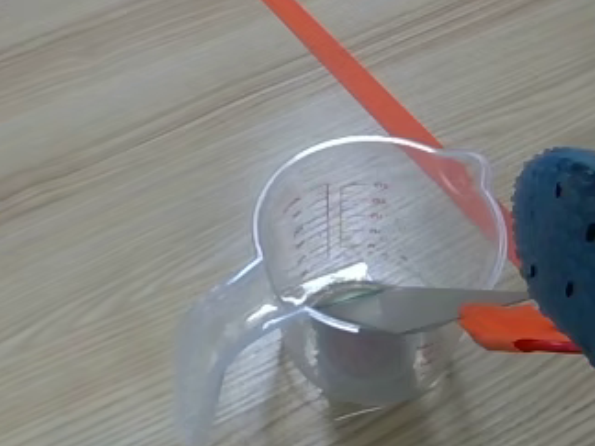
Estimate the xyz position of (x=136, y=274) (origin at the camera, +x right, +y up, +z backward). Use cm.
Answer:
(-8.4, -2.7, -37.6)

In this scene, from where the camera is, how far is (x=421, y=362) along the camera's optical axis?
1.031ft

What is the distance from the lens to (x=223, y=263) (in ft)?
1.25

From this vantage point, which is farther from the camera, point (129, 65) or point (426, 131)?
point (129, 65)

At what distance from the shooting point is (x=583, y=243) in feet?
0.34

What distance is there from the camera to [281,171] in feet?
1.03

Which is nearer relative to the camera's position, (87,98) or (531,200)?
(531,200)

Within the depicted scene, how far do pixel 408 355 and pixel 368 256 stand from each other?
2.76 inches

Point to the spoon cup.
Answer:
(370, 285)

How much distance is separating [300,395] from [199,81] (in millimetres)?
221

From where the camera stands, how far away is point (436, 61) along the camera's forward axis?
46.5cm

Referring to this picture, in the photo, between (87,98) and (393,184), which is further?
(87,98)

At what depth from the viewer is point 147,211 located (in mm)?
400

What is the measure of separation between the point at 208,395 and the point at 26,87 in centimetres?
27.6

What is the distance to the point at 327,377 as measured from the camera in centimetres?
32.2

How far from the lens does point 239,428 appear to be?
328mm

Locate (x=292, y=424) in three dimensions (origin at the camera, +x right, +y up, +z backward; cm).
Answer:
(-0.3, -8.8, -32.8)

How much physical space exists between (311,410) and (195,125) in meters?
0.19
